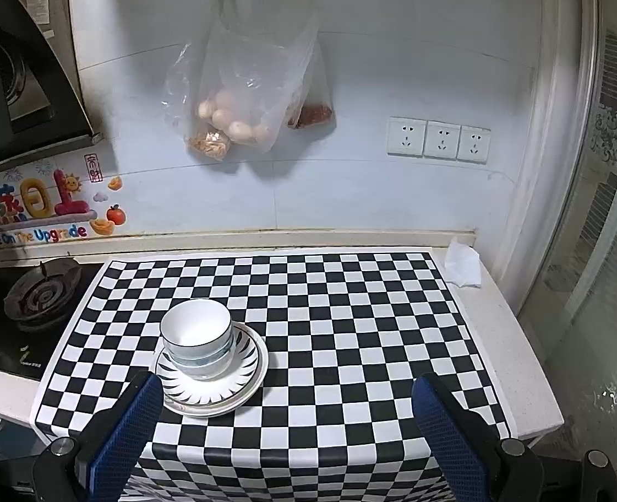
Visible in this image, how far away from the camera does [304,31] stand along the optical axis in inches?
20.24

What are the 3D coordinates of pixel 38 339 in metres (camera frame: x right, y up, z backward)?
(-0.606, -0.184, -0.563)

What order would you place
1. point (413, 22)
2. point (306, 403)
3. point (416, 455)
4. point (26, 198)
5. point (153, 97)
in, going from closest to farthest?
1. point (416, 455)
2. point (306, 403)
3. point (413, 22)
4. point (153, 97)
5. point (26, 198)

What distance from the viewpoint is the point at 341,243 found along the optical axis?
0.86 m

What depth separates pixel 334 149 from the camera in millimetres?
734

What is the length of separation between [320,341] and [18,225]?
100.5cm

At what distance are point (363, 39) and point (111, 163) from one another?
648mm

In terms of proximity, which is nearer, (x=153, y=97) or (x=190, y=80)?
(x=190, y=80)

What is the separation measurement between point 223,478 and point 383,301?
18.32 inches

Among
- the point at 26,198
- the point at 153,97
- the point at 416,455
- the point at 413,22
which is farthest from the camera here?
the point at 26,198

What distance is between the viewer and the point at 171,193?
78.3 centimetres

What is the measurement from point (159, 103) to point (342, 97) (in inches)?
15.57

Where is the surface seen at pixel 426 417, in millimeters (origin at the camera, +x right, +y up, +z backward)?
(40, -54, -97)

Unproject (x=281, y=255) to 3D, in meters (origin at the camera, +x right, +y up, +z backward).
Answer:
(-0.066, -0.012, -0.834)

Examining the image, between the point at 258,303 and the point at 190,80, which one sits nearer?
the point at 190,80

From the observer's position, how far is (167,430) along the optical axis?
17.34 inches

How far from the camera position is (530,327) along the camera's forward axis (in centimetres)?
71.4

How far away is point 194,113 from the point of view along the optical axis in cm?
62.0

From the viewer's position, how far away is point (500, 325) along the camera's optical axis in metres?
0.63

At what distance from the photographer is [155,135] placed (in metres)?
0.69

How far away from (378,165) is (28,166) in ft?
3.10

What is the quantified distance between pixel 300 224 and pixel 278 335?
1.058 ft

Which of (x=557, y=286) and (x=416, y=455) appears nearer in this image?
(x=416, y=455)
